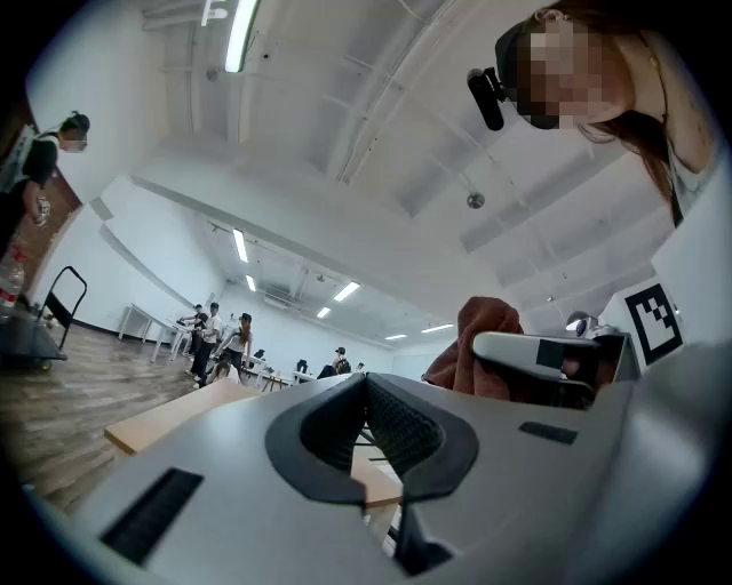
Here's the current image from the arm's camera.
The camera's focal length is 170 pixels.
Does the gap between the lens and point column 452, row 251 exceed 600 cm? (Y/N) N
Please tell me whether point column 263, row 306 or point column 373, row 336 is farther from the camera. Point column 373, row 336
Report the depth value at point column 419, row 133. 157 cm
Which is closest to the camera between point column 357, row 201 and point column 278, row 262? Point column 357, row 201
Find the distance between point column 419, row 133 and point column 373, row 336. 697 cm
Estimate the distance from the camera to point column 487, row 318. 14 cm
Distance, point column 452, row 251 to point column 487, row 318? 321 cm
